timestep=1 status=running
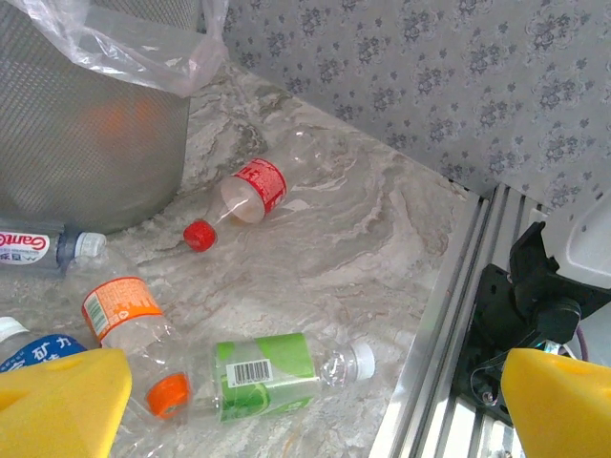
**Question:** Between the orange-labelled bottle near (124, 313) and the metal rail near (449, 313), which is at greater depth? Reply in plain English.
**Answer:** The metal rail is further.

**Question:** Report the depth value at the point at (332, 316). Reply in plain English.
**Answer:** Around 40.0 cm.

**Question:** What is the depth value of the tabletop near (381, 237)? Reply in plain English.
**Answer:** 49.4 cm from the camera.

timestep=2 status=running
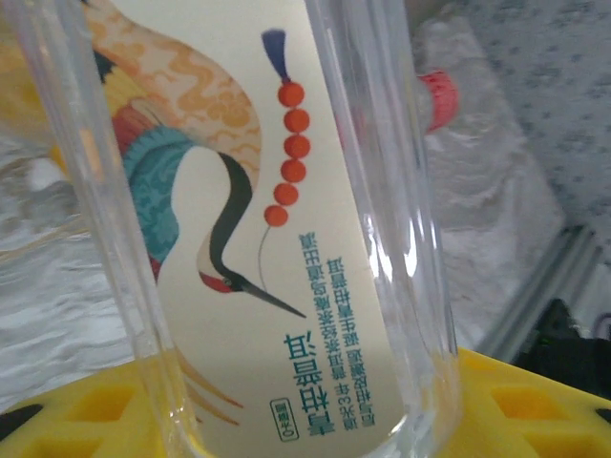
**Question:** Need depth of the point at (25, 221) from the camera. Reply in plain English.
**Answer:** Estimated at 19.5 cm.

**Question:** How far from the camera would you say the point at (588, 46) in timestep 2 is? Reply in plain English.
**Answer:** Estimated at 52.9 cm.

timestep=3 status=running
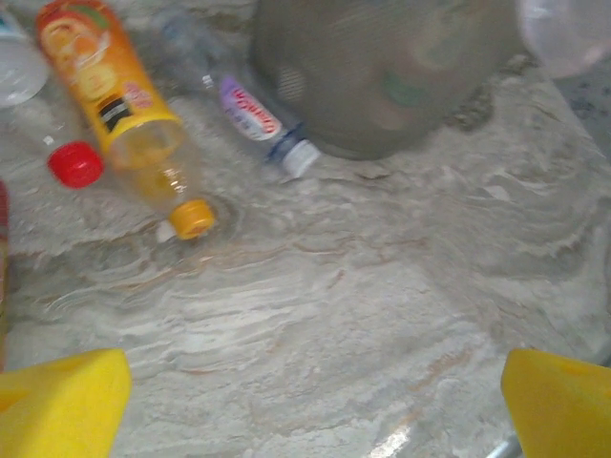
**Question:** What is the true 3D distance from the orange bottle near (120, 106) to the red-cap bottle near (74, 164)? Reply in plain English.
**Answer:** Straight line: 5.2 cm.

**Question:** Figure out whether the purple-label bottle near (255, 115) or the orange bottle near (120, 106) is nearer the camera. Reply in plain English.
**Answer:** The orange bottle is closer.

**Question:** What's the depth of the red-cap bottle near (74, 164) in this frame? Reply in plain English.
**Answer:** About 25.5 cm.

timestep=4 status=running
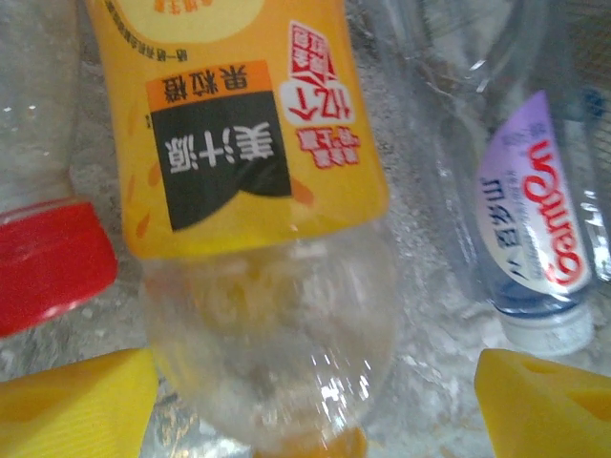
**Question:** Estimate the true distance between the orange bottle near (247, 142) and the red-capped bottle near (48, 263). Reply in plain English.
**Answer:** Around 4.1 cm, point to point.

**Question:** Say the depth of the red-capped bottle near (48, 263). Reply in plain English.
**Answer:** It's about 6.4 cm away.

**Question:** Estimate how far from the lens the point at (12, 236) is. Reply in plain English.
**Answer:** It's 6.2 cm away.

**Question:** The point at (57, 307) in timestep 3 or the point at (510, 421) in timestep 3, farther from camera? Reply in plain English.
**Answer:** The point at (510, 421) in timestep 3, I'd say.

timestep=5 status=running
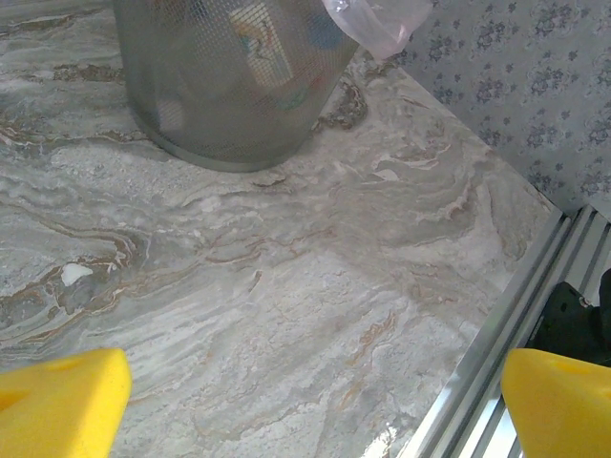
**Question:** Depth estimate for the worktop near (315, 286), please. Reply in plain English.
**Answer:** Depth: 36.9 cm.

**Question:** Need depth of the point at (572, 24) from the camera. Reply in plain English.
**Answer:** 52.9 cm.

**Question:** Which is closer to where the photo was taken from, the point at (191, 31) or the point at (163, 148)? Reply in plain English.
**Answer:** The point at (191, 31), it seems.

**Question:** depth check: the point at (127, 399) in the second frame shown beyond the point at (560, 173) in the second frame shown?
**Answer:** Nope

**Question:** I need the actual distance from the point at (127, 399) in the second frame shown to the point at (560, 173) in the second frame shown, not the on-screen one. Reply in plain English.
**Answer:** About 72.3 cm.

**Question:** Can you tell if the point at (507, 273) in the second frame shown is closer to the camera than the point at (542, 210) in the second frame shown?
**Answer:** Yep

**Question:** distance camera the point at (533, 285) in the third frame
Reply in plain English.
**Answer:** It's roughly 40.5 cm from the lens.

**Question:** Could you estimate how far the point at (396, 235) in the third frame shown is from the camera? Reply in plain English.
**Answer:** I'd say 37.2 cm.

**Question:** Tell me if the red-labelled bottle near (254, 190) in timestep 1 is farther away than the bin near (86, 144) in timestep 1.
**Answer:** Yep

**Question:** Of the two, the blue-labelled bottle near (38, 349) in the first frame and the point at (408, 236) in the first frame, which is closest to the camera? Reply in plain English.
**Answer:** The blue-labelled bottle near (38, 349) in the first frame is nearer the lens.

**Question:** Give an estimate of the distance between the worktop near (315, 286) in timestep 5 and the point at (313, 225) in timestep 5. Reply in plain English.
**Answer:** Just about 7.1 cm.

